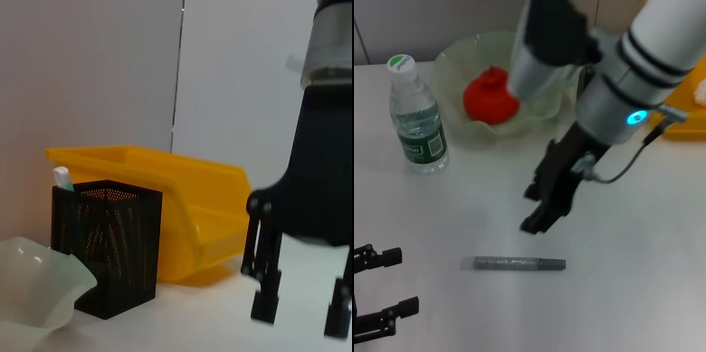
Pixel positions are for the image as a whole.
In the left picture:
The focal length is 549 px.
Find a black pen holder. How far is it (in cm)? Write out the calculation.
Location: (107, 247)
Edge pixels: (52, 247), (159, 252)
Size in pixels = sqrt((159 - 52)^2 + (252 - 247)^2) = 107 px
Real size: about 9.7 cm
Distance = focal length * real size / size in pixels = 549 * 9.7 / 107 = 49.8 cm
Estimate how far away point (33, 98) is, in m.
0.651
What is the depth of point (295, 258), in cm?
74.6
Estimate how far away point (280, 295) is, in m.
0.601
